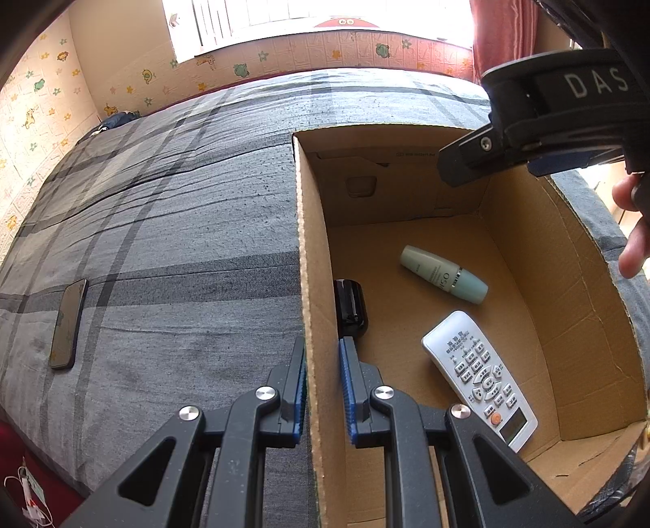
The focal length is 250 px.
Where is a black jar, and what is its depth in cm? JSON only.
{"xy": [350, 309], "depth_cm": 18.2}
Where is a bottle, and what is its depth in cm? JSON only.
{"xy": [443, 274], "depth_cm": 20.1}
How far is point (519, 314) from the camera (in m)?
0.190
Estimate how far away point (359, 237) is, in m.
0.255
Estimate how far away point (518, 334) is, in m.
0.181
